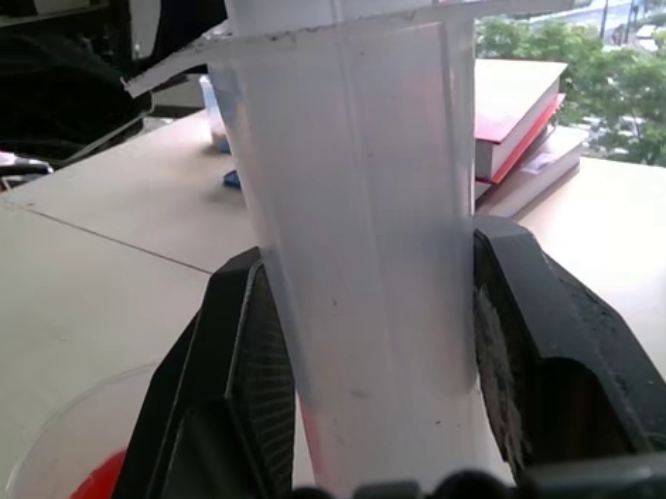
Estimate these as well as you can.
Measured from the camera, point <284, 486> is 3.0 in away.
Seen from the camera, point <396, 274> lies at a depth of 3.3 in.
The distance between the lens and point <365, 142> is 3.0 in.
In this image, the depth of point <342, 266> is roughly 3.3 in.
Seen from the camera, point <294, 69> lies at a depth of 2.8 in.
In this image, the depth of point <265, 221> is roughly 3.4 in.
